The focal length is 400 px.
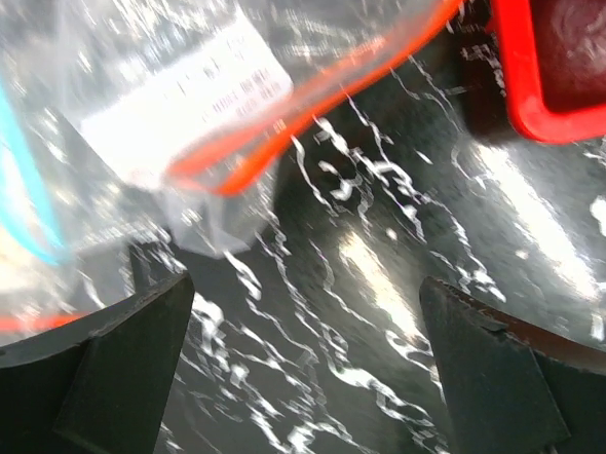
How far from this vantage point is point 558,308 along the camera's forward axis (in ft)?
0.896

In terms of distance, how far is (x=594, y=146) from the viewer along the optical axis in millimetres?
251

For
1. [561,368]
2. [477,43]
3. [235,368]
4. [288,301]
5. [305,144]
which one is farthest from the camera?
[235,368]

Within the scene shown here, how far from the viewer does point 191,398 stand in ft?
1.215

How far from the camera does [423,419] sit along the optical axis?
1.029 feet

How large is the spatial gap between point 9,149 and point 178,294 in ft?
1.008

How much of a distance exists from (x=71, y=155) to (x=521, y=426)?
0.387 meters

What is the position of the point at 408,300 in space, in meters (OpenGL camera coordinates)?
(0.080, -0.056, -0.300)

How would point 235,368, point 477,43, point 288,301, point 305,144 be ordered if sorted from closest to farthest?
point 477,43 → point 305,144 → point 288,301 → point 235,368

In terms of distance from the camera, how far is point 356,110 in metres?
0.287

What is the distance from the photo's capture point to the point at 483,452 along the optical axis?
0.092 m

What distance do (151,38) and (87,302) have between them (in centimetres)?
27.1

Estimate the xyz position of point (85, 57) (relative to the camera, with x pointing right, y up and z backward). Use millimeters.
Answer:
(-114, 89, -212)

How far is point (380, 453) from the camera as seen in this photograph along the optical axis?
329 millimetres

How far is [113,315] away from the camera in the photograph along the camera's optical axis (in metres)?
0.098

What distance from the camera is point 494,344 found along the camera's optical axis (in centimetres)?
9.2

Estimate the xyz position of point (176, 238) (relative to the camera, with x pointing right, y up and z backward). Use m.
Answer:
(-0.108, -0.010, -0.344)

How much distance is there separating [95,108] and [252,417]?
28.1 centimetres

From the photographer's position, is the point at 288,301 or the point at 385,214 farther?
the point at 288,301

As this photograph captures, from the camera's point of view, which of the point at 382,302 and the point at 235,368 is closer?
the point at 382,302

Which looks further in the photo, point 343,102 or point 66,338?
point 343,102

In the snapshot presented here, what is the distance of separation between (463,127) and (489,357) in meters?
0.214

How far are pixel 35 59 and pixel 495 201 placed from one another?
0.393 m
